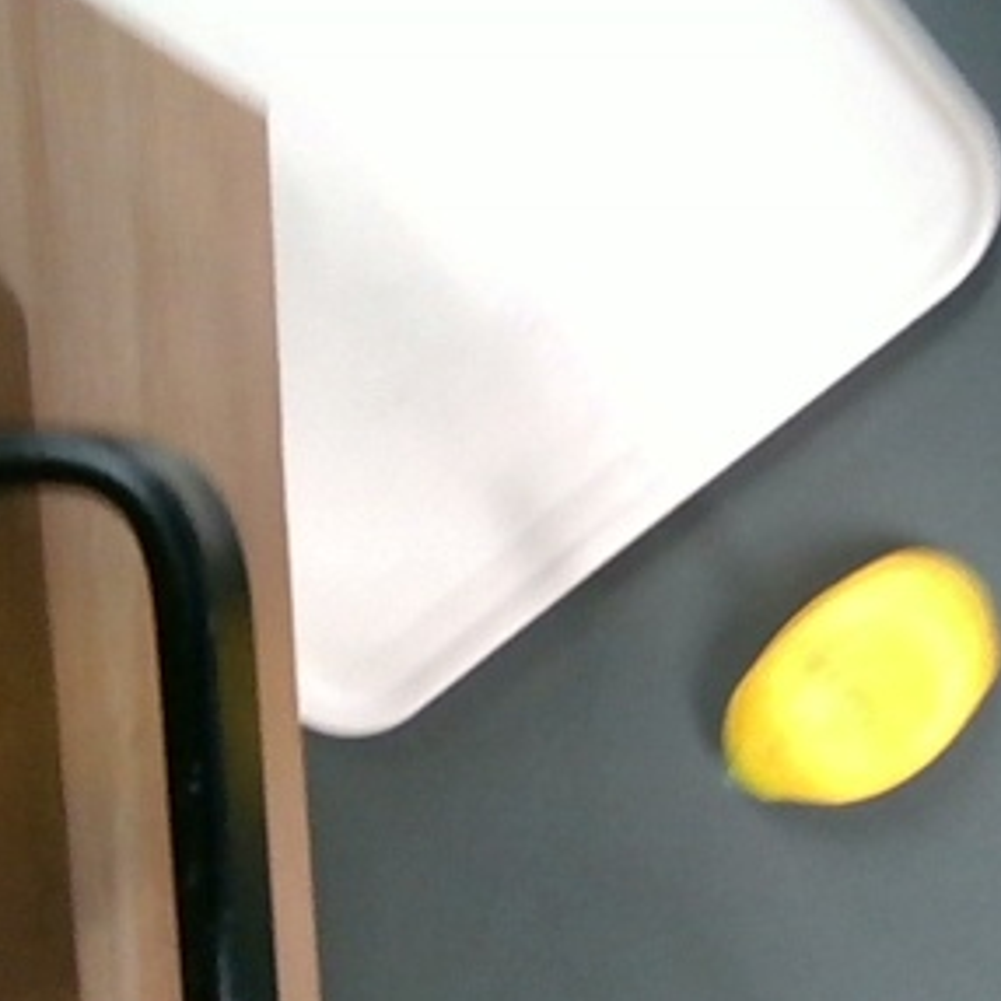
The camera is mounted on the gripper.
If something is placed just left of the handle in the picture, is it on the side of the handle that faces the lemon? Format: JSON -> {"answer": "no"}
Trimming the image upward from its lower edge, which of the handle or the lemon is the last to be trimmed off? Format: JSON -> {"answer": "the lemon"}
Is the lemon's pixel column index in the image lower than the handle's? Format: JSON -> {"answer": "no"}
If pixels are streamed from the bottom row upward, does the lemon arrive after the handle? Format: JSON -> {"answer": "yes"}
If this scene were split into depth-ordered layers for compositing, would the layer for the handle sit below the layer for the lemon? Format: JSON -> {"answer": "no"}
